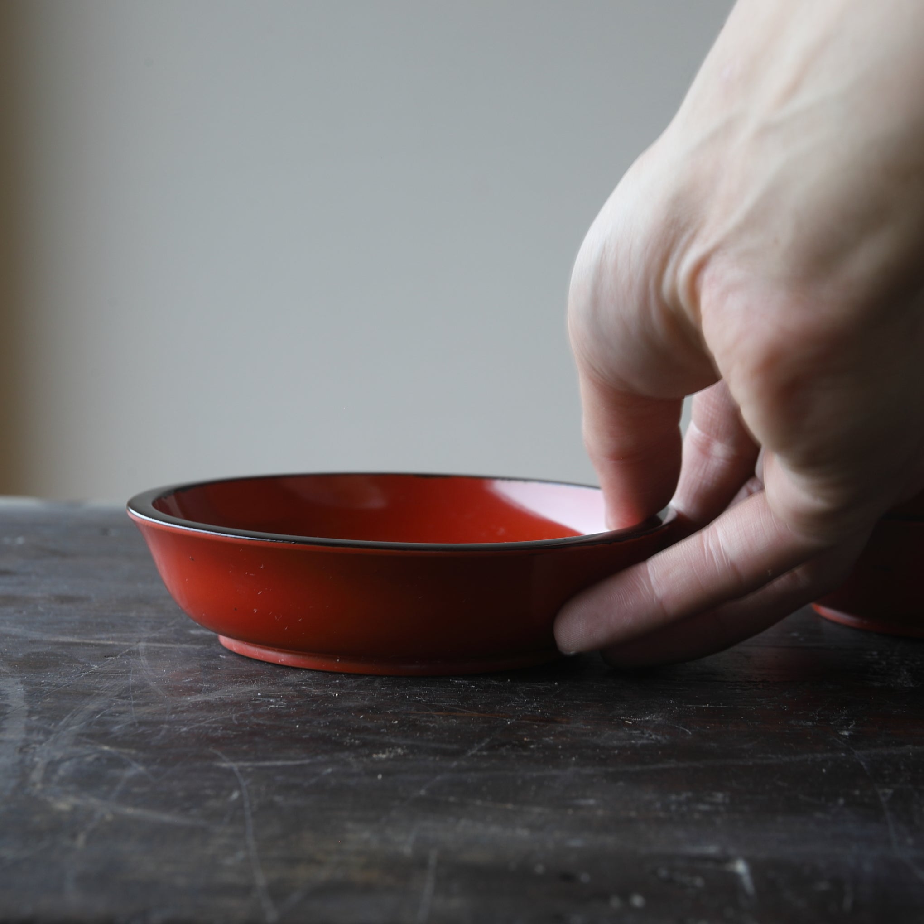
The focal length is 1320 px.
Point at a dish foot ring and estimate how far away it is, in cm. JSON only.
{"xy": [390, 662], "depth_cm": 29.2}
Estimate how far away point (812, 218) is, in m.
0.230
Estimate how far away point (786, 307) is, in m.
0.237
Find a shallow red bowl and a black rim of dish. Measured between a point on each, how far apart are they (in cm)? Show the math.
Shallow red bowl: pixel (387, 566), depth: about 27.8 cm
Black rim of dish: pixel (167, 519), depth: about 29.3 cm
Gap across the image: about 5.0 cm
Depth gap = 29.3 - 27.8 = 1.5 cm
Straight-line distance = sqrt(gap across the image^2 + depth gap^2) = sqrt(5.0^2 + 1.5^2) = 5.2 cm
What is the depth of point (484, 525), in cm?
40.2
